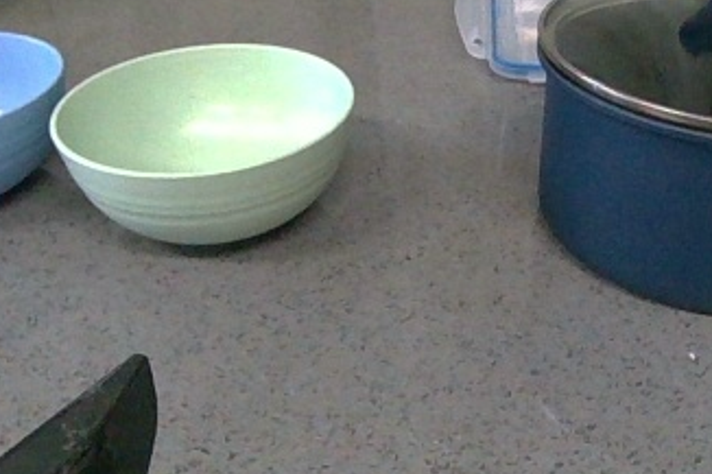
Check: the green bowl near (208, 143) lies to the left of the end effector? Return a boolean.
True
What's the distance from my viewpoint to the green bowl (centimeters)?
About 44.3 cm.
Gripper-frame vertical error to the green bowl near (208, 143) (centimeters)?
Down by 13.4 cm.
